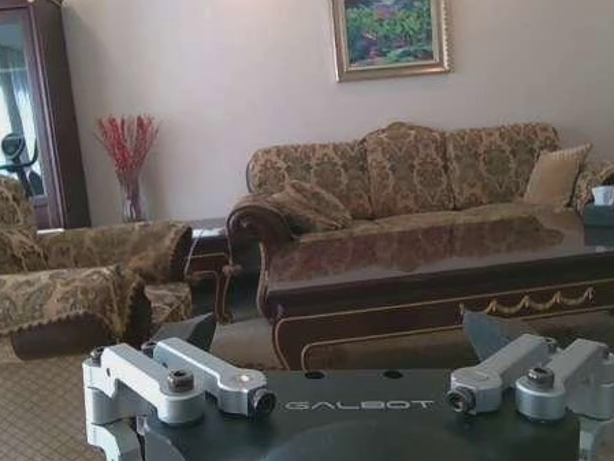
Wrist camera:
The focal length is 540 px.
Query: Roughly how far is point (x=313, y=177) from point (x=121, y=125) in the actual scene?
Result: 1.3 m
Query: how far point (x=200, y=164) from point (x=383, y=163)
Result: 1.3 m
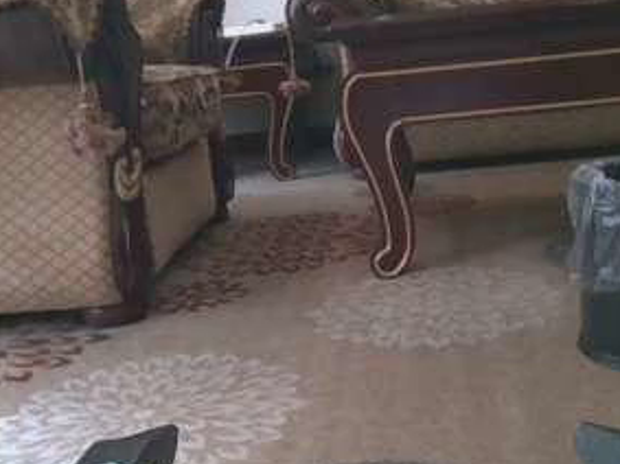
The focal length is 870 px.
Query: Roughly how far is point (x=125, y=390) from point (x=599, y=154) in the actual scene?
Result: 1.9 m
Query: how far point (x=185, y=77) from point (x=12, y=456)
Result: 1.0 m
